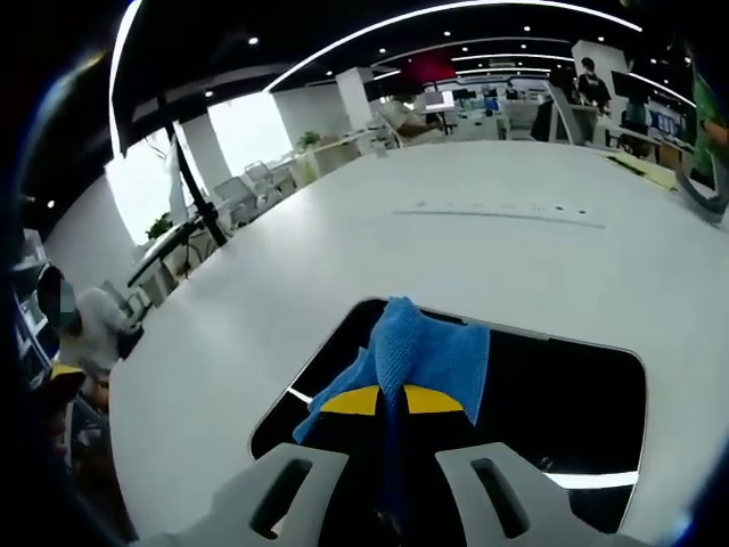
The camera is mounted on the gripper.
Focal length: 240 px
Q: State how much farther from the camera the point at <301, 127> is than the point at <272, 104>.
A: 0.64 m.
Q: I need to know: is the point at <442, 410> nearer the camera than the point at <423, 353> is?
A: Yep.
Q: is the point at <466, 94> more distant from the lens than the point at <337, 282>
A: Yep.
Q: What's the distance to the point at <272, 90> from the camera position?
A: 3.65 m.
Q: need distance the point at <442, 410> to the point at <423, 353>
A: 0.04 m.
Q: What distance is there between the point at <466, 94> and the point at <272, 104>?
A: 4.81 m.
